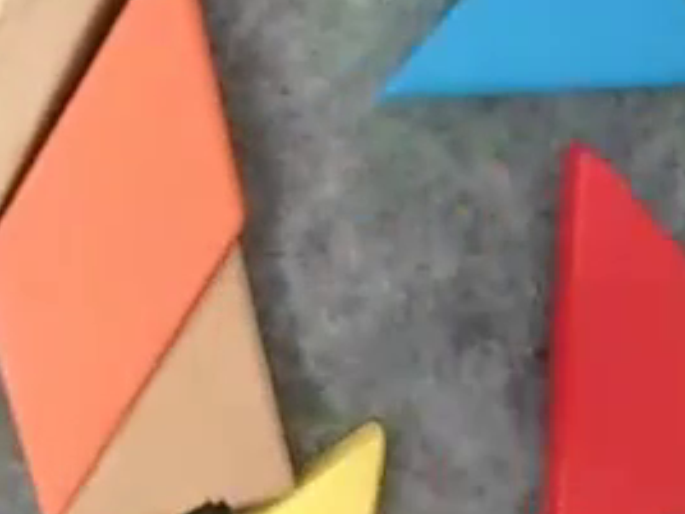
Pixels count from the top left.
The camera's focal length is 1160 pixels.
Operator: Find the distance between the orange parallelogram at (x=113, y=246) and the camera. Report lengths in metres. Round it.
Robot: 0.15 m
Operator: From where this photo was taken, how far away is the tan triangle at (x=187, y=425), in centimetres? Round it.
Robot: 15 cm
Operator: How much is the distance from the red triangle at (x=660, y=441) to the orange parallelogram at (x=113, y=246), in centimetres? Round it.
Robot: 8 cm
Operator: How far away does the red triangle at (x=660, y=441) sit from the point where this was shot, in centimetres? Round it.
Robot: 15 cm
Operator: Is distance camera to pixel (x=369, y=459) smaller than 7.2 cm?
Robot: no
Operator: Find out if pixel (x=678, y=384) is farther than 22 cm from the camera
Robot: no
